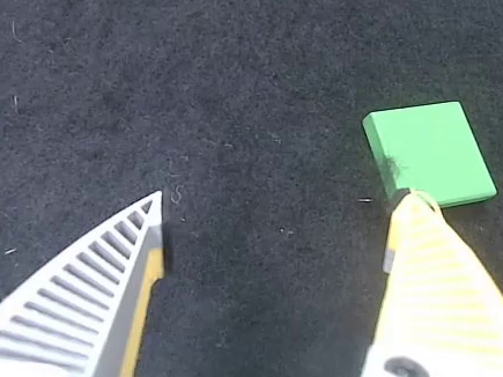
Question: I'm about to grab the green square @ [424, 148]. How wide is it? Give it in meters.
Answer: Around 0.035 meters across.

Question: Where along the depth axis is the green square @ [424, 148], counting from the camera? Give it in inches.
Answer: Somewhere near 6.9 inches.

